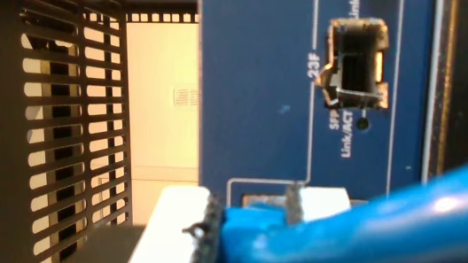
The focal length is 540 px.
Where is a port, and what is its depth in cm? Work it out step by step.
Location: (352, 83)
Edges: (351, 19), (351, 107)
Span in pixels = 107 - 19 = 88 px
Actual span: about 1.6 cm
Distance = focal length * actual span / span in pixels = 540 * 1.6 / 88 = 9.8 cm
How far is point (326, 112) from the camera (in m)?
0.103
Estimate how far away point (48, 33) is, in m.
0.347
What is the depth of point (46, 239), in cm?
35.3
